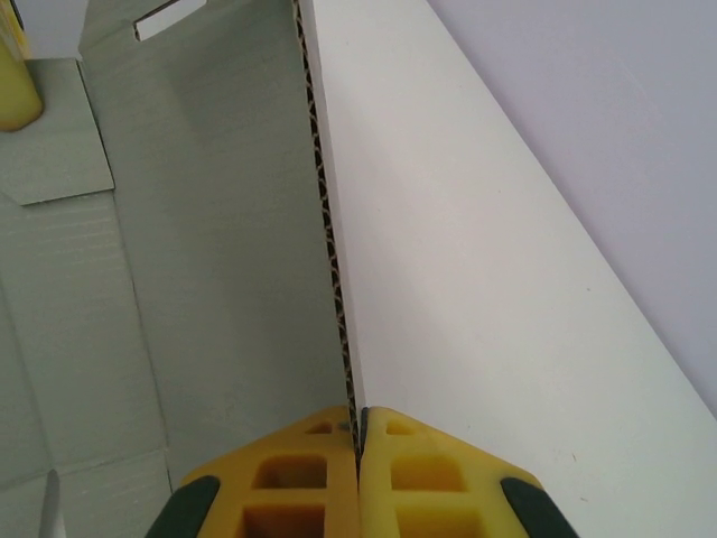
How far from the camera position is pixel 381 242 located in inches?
12.48

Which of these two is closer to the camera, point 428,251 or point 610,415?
point 428,251

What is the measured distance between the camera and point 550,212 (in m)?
0.471

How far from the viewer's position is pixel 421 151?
1.273ft

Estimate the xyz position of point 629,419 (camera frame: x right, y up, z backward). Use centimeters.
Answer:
(24.4, -13.7, -39.4)

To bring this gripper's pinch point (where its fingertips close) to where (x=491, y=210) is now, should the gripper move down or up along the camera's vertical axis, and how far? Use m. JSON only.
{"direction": "up", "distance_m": 0.091}

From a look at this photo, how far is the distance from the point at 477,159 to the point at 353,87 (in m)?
0.144

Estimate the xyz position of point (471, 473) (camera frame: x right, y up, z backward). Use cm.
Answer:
(1.6, -3.1, -6.5)

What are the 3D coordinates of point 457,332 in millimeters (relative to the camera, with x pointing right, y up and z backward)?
(71, -47, -322)

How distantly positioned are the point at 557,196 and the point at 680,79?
15.1 cm

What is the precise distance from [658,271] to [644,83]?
0.197 m

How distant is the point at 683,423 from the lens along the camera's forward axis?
1.453 feet

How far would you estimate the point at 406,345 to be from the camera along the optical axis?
0.291 meters

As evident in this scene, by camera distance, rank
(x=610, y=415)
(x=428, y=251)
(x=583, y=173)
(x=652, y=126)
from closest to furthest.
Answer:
(x=428, y=251), (x=610, y=415), (x=652, y=126), (x=583, y=173)

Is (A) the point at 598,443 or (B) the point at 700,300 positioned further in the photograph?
(B) the point at 700,300

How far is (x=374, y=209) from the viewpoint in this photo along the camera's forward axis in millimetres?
327

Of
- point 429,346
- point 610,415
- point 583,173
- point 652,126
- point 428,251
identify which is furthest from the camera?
point 583,173

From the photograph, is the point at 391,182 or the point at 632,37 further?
the point at 632,37

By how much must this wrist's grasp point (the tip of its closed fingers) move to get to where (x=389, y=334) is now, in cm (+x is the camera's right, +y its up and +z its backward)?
(1.7, -0.7, -19.3)

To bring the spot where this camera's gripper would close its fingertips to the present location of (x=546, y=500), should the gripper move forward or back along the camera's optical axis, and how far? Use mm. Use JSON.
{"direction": "back", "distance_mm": 35}

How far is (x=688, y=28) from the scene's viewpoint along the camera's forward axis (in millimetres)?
383

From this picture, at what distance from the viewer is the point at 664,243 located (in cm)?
45.9

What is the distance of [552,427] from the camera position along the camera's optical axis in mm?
336

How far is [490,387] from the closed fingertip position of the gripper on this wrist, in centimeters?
24.7

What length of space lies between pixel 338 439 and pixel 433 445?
16mm

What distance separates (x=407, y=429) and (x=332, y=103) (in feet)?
1.034

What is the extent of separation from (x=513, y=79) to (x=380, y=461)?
52.2 centimetres
